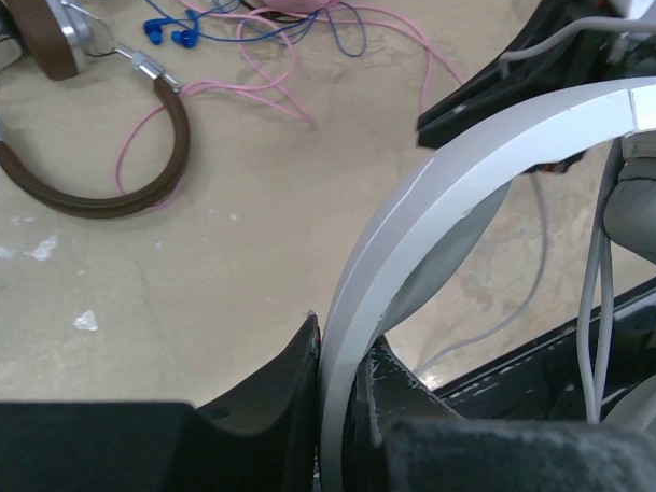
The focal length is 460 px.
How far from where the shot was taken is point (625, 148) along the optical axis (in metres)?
0.128

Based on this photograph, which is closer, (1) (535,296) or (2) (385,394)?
(2) (385,394)

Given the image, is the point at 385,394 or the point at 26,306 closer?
the point at 385,394

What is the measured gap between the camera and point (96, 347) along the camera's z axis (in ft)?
1.323

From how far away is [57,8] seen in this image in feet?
1.253

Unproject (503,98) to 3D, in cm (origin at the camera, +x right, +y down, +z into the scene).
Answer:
(10.7, -9.0, 27.3)

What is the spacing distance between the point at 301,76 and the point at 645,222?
1.430 ft

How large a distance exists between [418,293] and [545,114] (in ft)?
0.164

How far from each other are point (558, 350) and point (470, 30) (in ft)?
1.348

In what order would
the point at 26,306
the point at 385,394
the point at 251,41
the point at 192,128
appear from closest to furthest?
the point at 385,394
the point at 26,306
the point at 192,128
the point at 251,41

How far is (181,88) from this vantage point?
465mm

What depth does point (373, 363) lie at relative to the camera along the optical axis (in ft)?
0.327

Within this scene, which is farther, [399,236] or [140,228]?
[140,228]

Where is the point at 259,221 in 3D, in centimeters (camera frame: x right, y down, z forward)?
(-6.5, -2.4, 45.9)

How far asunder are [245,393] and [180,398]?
14.34 inches

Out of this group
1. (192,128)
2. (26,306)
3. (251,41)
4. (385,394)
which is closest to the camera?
(385,394)

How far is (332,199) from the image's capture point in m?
0.483

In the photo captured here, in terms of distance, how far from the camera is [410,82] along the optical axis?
53.7 cm

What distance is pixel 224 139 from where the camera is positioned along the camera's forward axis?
46.6 cm

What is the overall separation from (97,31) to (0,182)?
0.490ft

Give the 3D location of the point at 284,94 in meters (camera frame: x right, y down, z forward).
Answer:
(-0.044, -0.159, 0.492)

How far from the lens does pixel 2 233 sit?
0.403 metres

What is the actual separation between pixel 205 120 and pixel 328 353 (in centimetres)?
40.7
